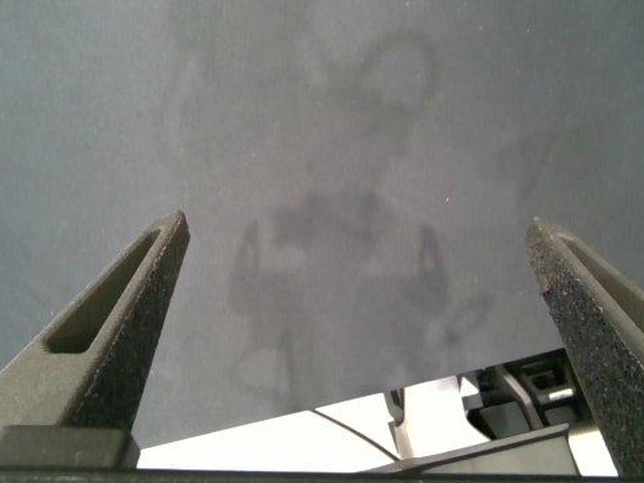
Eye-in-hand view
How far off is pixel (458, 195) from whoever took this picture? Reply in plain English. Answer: Pixel (458, 195) appears at a camera distance of 269 millimetres.
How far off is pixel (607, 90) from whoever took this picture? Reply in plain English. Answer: Pixel (607, 90) appears at a camera distance of 261 millimetres.
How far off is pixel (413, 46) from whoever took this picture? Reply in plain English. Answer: Pixel (413, 46) appears at a camera distance of 256 millimetres.
